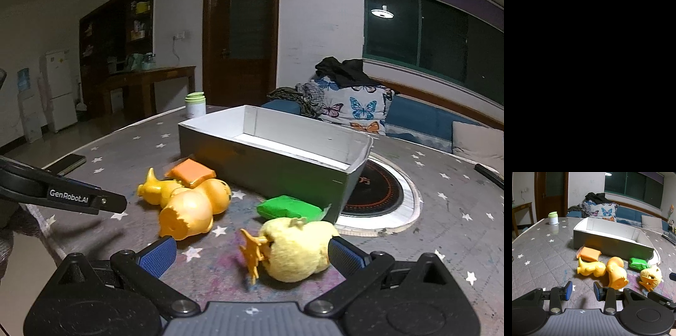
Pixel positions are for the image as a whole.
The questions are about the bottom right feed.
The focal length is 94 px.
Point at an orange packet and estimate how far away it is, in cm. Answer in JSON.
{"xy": [589, 254], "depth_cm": 27.4}
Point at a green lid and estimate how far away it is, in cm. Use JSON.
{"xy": [553, 214], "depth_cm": 49.8}
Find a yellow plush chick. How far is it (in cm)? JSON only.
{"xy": [651, 276], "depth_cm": 19.1}
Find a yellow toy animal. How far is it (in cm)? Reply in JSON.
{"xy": [591, 269], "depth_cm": 21.2}
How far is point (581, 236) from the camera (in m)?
0.289
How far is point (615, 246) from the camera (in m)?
0.277
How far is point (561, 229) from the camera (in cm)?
47.1
